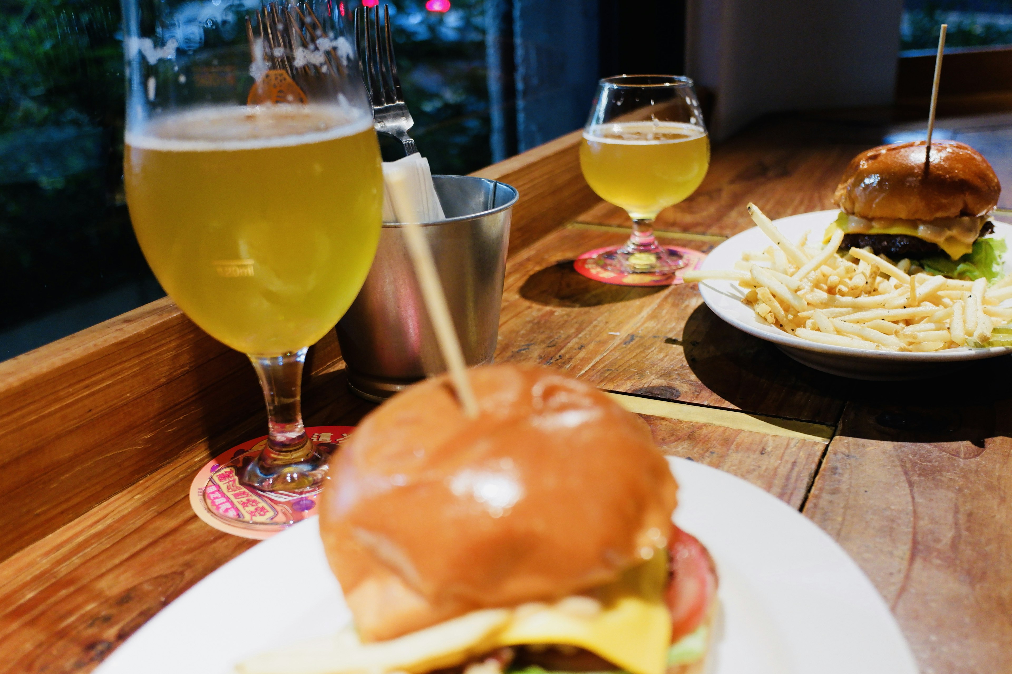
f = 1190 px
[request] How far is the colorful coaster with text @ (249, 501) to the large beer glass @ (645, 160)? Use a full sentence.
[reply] As the crow flies, the colorful coaster with text @ (249, 501) to the large beer glass @ (645, 160) is 41.9 centimetres.
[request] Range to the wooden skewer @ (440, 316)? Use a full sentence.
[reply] Relative to the camera, the wooden skewer @ (440, 316) sits at a depth of 39.8 centimetres.
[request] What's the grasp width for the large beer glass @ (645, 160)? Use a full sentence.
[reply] The real width of the large beer glass @ (645, 160) is roughly 9.1 centimetres.
